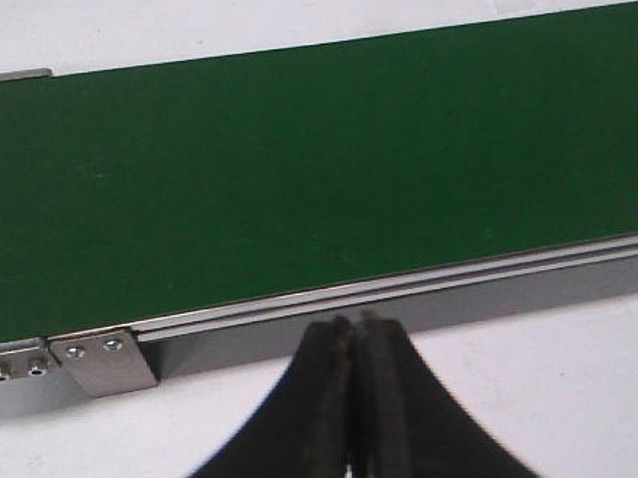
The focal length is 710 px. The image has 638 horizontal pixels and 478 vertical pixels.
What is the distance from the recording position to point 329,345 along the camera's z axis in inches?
4.25

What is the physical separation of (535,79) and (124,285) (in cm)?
23.7

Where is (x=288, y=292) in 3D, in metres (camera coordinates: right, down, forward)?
(-0.013, 0.024, 0.317)

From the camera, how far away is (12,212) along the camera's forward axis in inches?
13.41

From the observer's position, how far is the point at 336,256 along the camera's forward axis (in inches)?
12.84

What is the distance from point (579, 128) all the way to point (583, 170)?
2.7cm

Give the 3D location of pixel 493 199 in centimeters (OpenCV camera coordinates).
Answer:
(8.4, -1.9, 34.0)

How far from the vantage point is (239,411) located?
36.4cm

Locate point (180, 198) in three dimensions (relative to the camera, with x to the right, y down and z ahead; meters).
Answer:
(-0.066, -0.020, 0.343)

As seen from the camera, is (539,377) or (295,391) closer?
(295,391)

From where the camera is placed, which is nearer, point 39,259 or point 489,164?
point 39,259

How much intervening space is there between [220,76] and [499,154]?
6.05 inches

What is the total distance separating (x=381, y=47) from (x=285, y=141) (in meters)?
0.084

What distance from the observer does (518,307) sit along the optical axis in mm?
390

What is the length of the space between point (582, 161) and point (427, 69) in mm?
97

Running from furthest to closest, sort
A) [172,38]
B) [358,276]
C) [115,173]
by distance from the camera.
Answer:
1. [172,38]
2. [115,173]
3. [358,276]

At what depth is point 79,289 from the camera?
31.9cm

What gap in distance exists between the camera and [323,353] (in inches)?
4.15

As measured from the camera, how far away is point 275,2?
0.515 m

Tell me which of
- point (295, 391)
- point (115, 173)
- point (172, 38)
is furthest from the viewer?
point (172, 38)

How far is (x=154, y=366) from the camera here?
1.227 feet

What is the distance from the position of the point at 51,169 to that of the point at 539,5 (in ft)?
1.184

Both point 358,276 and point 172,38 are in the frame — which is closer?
point 358,276
